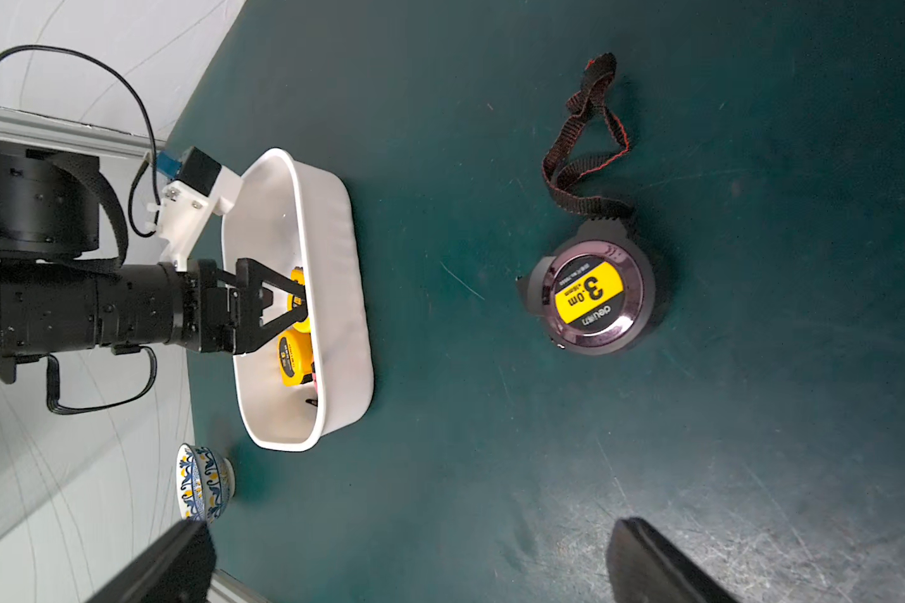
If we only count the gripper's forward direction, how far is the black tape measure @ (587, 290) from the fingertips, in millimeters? 128 millimeters forward.
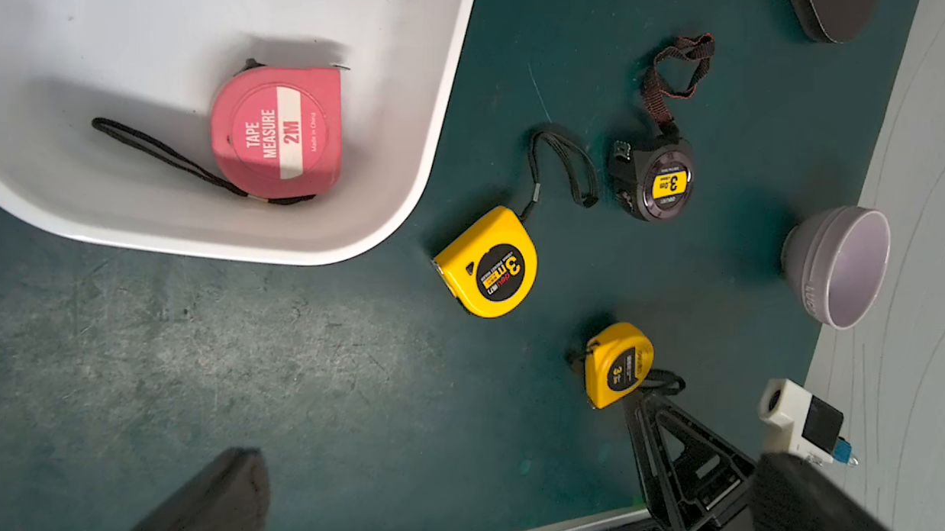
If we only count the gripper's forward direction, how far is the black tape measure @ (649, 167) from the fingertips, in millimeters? 266 millimeters forward.
